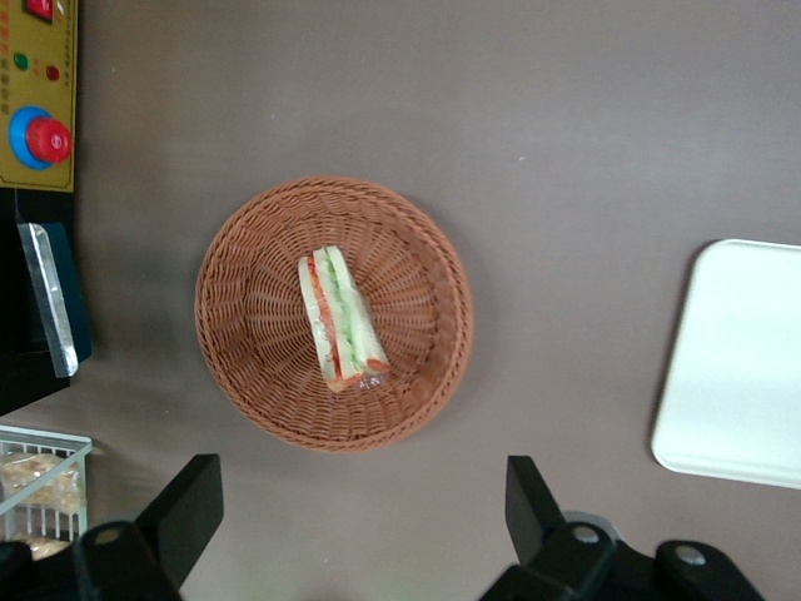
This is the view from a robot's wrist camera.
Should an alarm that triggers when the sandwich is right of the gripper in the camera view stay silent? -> Yes
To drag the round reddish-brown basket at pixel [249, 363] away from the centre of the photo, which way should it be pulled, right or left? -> Left
